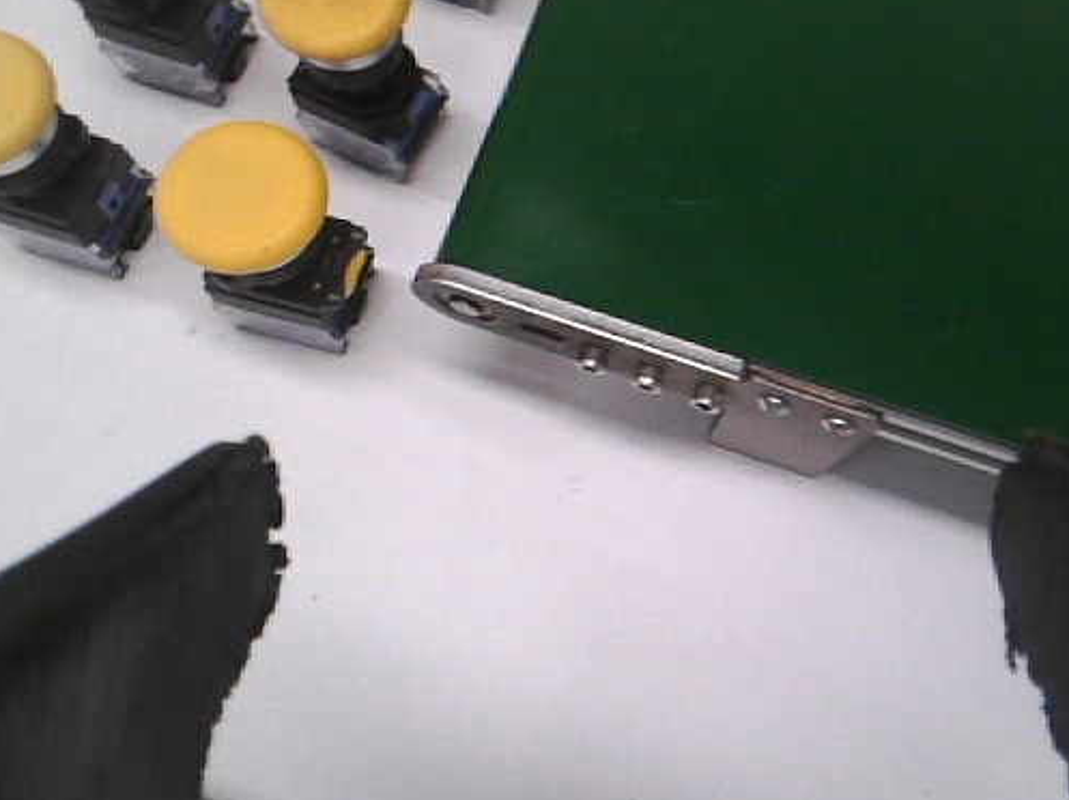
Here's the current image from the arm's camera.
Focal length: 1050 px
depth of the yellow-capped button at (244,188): 24.3 cm
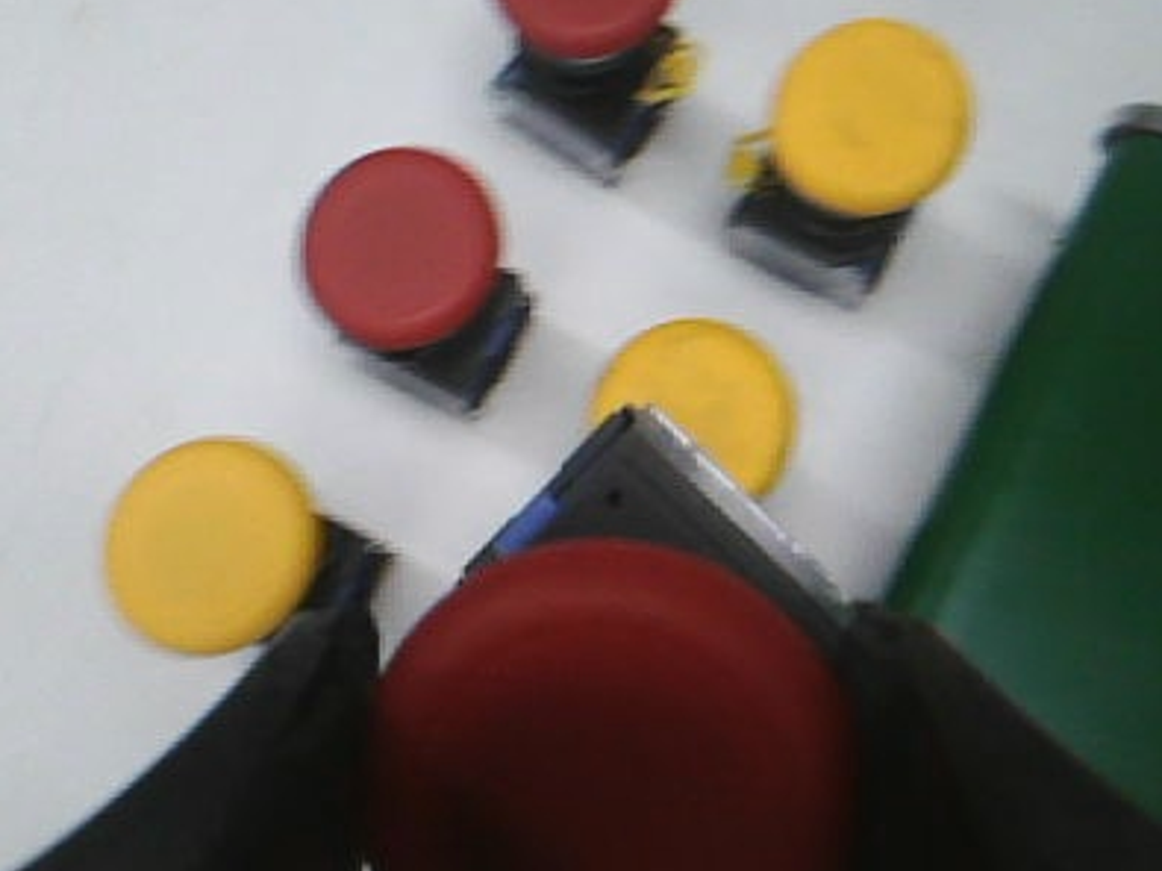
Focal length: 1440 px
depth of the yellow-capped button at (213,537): 25.6 cm
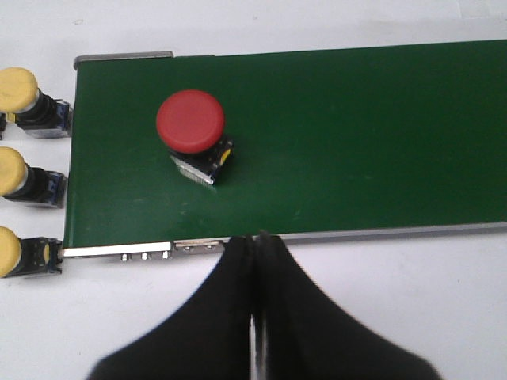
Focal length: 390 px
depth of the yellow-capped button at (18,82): 29.9 cm
